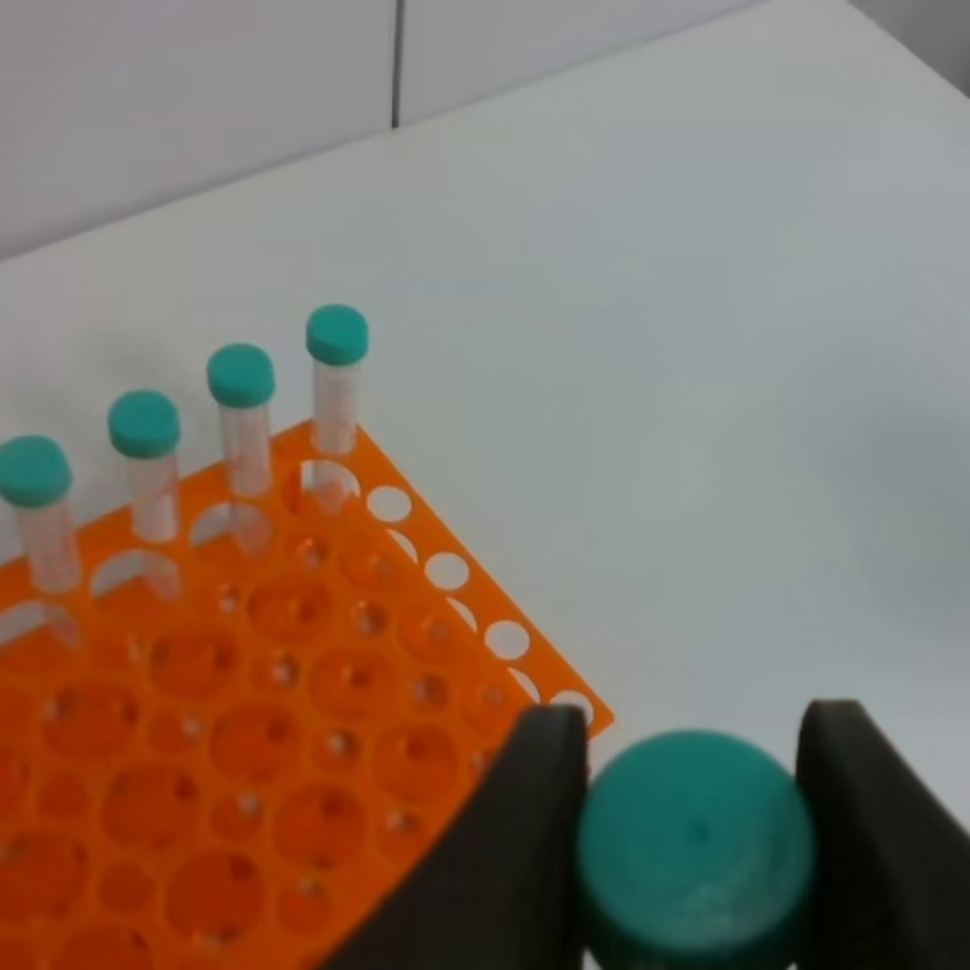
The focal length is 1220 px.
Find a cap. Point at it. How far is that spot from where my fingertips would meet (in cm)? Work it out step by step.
Where the fingertips would meet: pixel (690, 788), depth ≈ 12.4 cm
Cap: pixel (698, 847), depth ≈ 10.2 cm
Forward = object depth - fingertip depth = 10.2 - 12.4 = -2.2 cm
Right of the fingertips ≈ 0.0 cm
Down from the fingertips ≈ 0.0 cm
Straight-line distance = sqrt(forward^2 + right^2 + down^2) = sqrt((-2.2)^2 + 0.0^2 + 0.0^2) = 2.2 cm
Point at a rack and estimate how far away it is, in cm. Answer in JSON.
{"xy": [223, 748], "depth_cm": 40.3}
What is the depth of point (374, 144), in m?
0.624
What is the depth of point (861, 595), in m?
0.522
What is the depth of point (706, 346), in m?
0.590
